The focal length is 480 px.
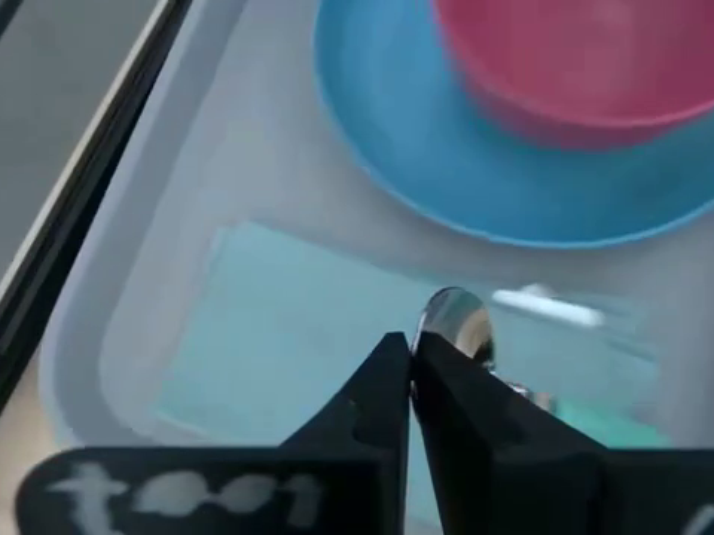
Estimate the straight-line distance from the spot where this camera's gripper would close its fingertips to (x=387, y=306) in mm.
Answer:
158

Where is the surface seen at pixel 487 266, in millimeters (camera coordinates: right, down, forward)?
(72, 0, 264)

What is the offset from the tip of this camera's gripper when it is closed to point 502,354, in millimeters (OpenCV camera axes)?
(62, 25, 141)

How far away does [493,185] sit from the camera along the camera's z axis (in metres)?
0.271

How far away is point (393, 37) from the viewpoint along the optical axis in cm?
30.7

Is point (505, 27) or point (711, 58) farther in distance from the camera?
point (505, 27)

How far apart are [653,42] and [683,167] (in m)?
0.068

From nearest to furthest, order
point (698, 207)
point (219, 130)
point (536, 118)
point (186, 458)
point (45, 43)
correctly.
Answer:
point (186, 458), point (536, 118), point (698, 207), point (219, 130), point (45, 43)

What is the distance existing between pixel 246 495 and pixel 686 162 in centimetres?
28.7

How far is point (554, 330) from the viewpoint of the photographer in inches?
9.78

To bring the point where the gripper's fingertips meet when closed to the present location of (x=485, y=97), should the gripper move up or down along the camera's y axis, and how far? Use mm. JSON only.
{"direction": "up", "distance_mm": 93}

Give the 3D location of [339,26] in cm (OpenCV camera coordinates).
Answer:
(-1.0, -14.9, 29.7)

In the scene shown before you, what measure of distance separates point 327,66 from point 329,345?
0.539ft

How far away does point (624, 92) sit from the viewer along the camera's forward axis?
0.251 metres

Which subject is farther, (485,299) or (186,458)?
(485,299)

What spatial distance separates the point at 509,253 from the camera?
10.38 inches

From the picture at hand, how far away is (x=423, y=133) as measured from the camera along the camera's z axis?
287 mm

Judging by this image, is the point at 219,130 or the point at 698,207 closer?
the point at 698,207

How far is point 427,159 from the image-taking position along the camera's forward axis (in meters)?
0.281

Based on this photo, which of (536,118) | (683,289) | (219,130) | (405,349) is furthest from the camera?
(219,130)

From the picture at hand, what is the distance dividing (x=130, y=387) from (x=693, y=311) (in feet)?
1.014

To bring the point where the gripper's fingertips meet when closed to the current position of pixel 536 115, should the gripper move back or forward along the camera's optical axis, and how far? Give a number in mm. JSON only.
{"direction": "forward", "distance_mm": 81}

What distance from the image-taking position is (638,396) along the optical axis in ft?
0.763

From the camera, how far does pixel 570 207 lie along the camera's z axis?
255mm

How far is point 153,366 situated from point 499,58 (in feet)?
0.848

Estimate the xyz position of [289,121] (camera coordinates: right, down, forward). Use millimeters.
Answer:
(-43, -94, 310)

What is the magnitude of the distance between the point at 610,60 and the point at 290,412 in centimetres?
26.1
